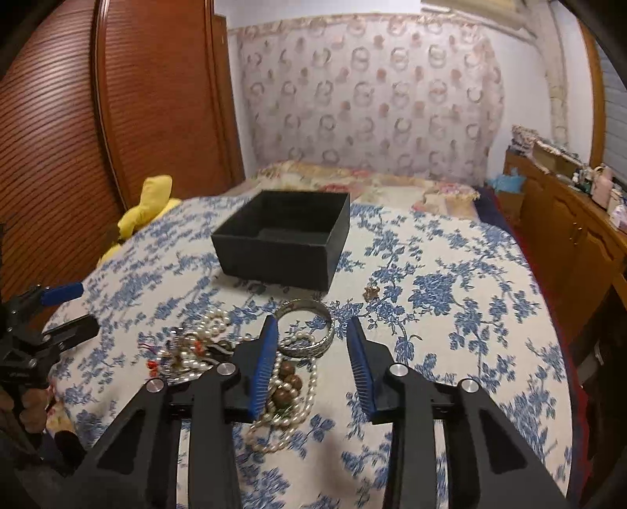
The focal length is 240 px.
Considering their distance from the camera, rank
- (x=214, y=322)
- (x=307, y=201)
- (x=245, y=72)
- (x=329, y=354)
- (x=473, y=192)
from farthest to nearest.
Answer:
(x=245, y=72) → (x=473, y=192) → (x=307, y=201) → (x=214, y=322) → (x=329, y=354)

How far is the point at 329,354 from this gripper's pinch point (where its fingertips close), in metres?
0.07

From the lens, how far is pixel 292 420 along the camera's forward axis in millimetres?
139

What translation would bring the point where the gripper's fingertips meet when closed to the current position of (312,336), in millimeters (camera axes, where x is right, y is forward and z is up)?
(-1, 72, -25)

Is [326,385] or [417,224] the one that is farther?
[417,224]

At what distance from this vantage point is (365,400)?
0.240 ft

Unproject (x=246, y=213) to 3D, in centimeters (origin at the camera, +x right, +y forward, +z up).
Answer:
(-8.6, 30.2, 6.5)

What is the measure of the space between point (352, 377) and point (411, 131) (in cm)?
206.9

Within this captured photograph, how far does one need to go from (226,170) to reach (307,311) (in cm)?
134.3

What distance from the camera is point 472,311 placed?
0.659ft

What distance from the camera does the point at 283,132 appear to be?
2.00m

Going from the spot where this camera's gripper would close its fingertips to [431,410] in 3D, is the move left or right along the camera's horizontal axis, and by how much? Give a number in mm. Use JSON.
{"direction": "right", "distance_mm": 33}

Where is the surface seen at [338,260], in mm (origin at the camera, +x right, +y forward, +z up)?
(30, 276, 5)

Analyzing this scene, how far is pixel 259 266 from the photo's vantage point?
24.7 centimetres

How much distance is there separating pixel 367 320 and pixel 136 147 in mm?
1040

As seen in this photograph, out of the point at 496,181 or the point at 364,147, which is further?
the point at 364,147

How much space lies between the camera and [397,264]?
269 mm

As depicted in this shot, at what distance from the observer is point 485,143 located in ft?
4.72

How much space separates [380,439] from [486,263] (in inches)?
9.85

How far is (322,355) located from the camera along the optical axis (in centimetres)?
18.7

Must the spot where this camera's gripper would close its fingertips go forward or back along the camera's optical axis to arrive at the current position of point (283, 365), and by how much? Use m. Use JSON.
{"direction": "forward", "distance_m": 0.040}

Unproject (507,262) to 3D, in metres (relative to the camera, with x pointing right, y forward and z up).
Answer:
(0.268, 0.251, 0.003)

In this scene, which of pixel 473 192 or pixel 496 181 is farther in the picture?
pixel 496 181

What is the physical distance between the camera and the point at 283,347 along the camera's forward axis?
0.607 feet

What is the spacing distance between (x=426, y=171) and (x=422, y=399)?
7.150 ft

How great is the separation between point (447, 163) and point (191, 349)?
2178mm

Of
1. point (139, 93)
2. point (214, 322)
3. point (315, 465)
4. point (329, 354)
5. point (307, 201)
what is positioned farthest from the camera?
point (139, 93)
